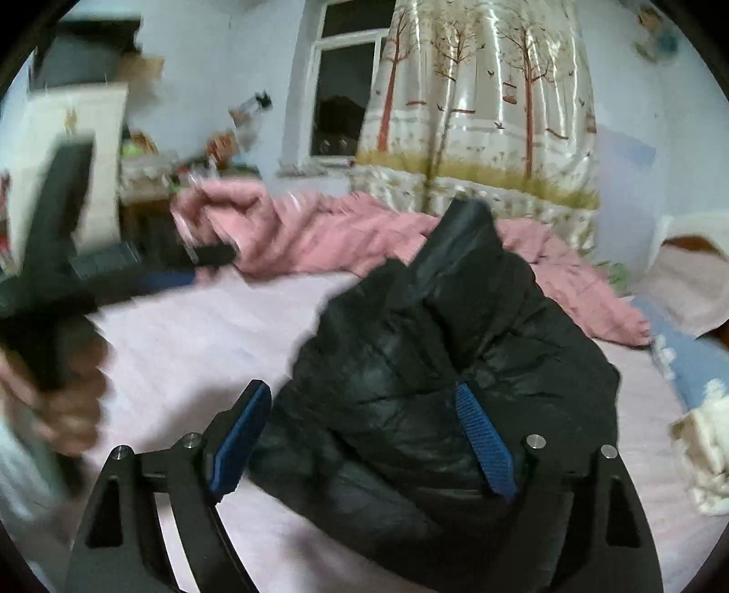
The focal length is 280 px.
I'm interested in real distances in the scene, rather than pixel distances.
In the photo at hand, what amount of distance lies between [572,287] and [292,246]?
696 mm

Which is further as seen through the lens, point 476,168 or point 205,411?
point 476,168

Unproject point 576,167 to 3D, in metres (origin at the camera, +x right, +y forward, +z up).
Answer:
(0.933, 0.841, 0.614)

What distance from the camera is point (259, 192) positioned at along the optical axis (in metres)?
0.57

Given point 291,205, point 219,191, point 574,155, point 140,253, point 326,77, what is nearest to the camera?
point 140,253

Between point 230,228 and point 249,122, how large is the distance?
151.6cm

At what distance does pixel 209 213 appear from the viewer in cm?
60.4

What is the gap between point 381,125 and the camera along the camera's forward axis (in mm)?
1108

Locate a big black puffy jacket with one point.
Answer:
(456, 365)

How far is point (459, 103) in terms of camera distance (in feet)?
3.18

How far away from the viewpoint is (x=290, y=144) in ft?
5.10

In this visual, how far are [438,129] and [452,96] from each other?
7.93 inches

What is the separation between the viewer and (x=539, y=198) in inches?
38.91

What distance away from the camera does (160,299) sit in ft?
1.58

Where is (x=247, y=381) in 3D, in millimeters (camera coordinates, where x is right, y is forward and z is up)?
(-143, 316, -91)

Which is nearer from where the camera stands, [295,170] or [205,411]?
[205,411]

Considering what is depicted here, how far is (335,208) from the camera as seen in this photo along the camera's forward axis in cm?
94.5

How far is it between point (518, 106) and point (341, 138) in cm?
106.8
